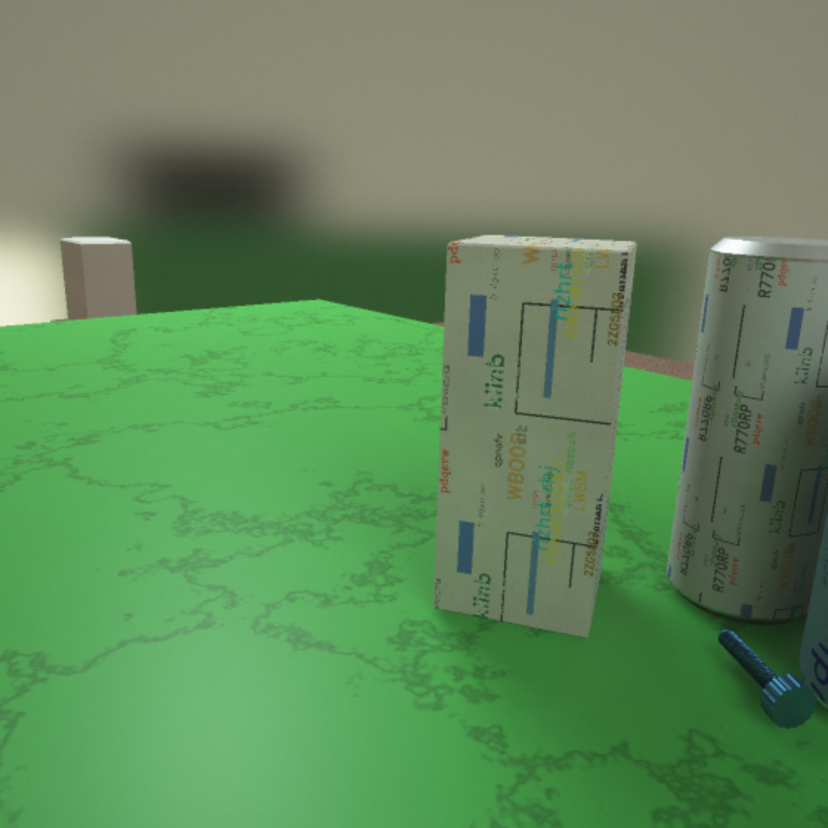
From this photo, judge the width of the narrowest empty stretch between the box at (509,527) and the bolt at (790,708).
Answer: 4.1 centimetres.
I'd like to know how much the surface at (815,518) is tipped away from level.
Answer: 90 degrees.
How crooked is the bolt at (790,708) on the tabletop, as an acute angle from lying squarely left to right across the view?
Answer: 81 degrees.
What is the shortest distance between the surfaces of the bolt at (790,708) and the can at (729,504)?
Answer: 1.9 centimetres.
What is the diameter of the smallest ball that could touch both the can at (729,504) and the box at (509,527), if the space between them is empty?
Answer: 2.5 centimetres.
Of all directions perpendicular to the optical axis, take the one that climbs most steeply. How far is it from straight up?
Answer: 16 degrees.
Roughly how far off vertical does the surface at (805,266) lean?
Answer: 2 degrees.
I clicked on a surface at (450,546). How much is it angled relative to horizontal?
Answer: 90 degrees.
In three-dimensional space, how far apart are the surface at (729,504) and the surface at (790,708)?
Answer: 7.0 centimetres.
